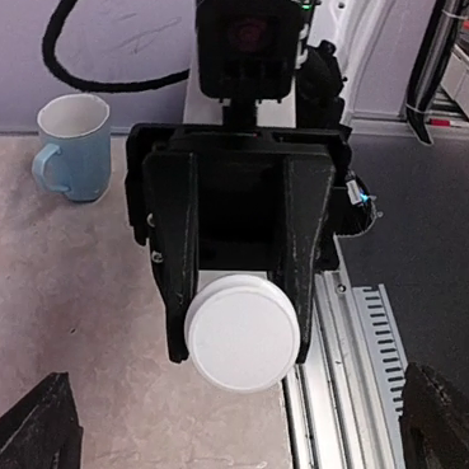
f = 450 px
Query: Knock the blue mug into the round white cap at (242, 332): which way does the round white cap at (242, 332) go on camera, right or left?
Result: right
Query: Which of the blue mug or the round white cap at (242, 332) survives longer if the picture is cropped upward from its bottom?
Result: the blue mug
Query: If x increases rightward in the image, is the image x of the round white cap at (242, 332) minus the image x of the blue mug negative or positive?
Result: positive
Query: Moving at the same steady speed straight from the camera, which could the gripper reach last, the round white cap at (242, 332) or the blue mug?
Result: the blue mug
Query: To make 'the blue mug is ___ the camera than the round white cap at (242, 332)' true, which would you put in the blank, farther from or closer to?
Result: farther from
